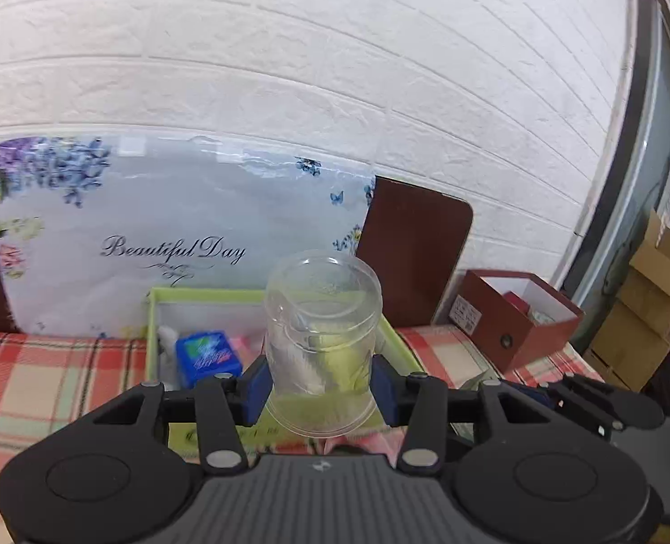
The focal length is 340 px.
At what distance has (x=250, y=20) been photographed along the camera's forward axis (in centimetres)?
27.5

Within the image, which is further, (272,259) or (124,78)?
(272,259)

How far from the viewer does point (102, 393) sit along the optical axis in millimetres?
285

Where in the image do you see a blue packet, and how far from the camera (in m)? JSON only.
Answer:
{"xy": [207, 354], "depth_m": 0.288}

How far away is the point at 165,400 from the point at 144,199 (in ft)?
0.967

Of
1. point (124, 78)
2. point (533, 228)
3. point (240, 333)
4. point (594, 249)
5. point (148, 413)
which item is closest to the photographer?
point (148, 413)

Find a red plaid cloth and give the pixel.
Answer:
(34, 381)

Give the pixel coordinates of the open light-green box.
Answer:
(155, 336)

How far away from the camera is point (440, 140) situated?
0.448 meters

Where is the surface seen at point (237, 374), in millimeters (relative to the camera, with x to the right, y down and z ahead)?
(-89, 94, 285)

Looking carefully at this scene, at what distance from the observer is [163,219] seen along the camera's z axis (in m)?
0.329

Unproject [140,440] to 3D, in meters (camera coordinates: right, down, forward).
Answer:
(-0.043, 0.038, 0.059)

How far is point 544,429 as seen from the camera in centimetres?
6.2

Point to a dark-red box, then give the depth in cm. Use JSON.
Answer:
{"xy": [509, 318], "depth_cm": 50.9}

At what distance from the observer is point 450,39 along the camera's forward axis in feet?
1.199

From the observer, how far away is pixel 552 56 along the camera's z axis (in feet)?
1.440

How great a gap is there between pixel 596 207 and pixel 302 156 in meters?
0.918

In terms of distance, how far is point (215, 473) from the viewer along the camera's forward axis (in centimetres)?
5.4

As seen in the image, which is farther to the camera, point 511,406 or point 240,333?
point 240,333

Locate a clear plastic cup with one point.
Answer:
(323, 336)

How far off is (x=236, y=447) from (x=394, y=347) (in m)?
0.339

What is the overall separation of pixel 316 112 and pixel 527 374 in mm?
567
